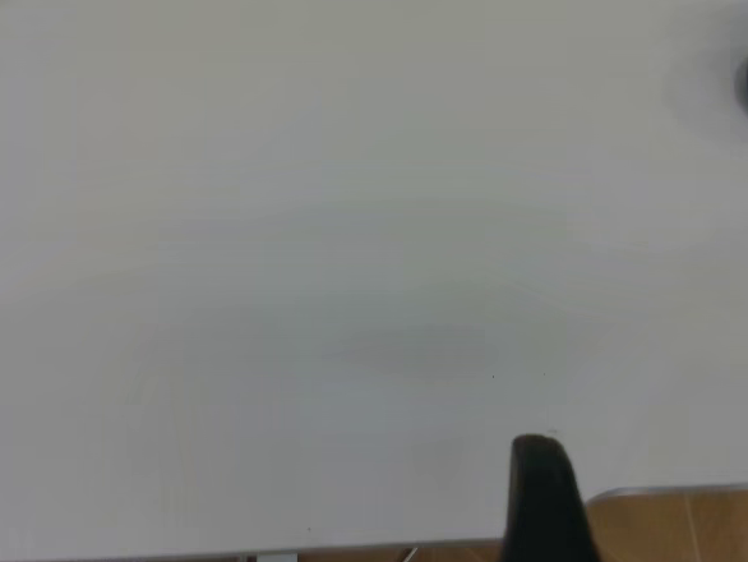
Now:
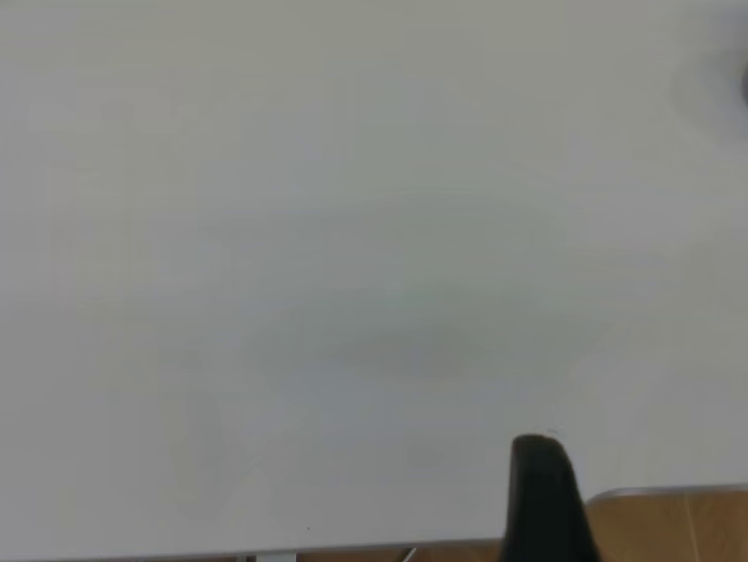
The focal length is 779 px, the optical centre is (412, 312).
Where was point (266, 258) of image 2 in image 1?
[265, 259]
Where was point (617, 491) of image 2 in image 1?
[614, 490]
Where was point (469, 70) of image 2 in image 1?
[467, 72]
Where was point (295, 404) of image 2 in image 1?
[294, 404]
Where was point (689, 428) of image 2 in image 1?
[687, 428]
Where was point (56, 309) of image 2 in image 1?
[57, 311]
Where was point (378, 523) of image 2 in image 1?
[377, 522]
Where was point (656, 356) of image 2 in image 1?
[654, 357]
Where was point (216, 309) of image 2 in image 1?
[215, 310]
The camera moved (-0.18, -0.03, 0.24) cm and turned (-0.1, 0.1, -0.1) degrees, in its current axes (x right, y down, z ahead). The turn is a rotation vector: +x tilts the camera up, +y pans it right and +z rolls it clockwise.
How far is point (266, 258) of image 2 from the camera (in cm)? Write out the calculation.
Match in image 1: (265, 259)
Lens distortion: small
Corrected for the turn = (265, 259) rotated by (0.1, -0.1, 0.1) degrees = (264, 257)
Disparity in x = 264 − 266 = -2 px, too small to triangulate
Depth by eye ≈ 51.9 cm
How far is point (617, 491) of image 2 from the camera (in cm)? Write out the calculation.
Match in image 1: (614, 490)
Lens distortion: small
Corrected for the turn = (614, 490) rotated by (0.1, -0.1, 0.1) degrees = (612, 489)
Disparity in x = 612 − 617 = -5 px, too small to triangulate
Depth by eye ≈ 45.7 cm
